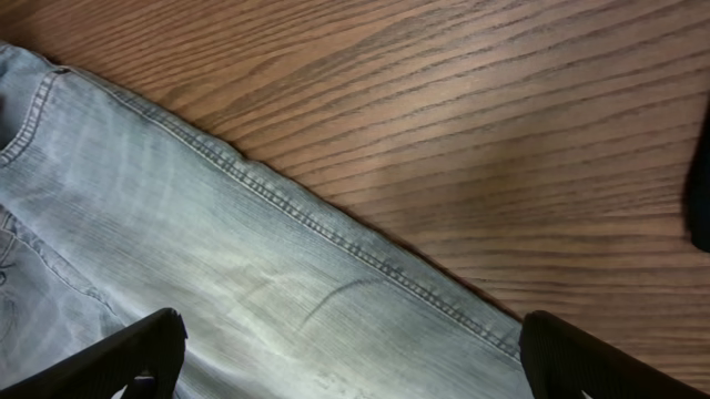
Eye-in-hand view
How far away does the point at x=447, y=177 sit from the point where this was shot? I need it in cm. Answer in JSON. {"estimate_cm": 20.4}
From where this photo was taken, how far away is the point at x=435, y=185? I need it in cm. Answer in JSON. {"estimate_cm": 20.7}
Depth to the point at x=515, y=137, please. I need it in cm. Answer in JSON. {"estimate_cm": 18.9}
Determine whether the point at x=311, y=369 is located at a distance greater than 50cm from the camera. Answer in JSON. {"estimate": false}
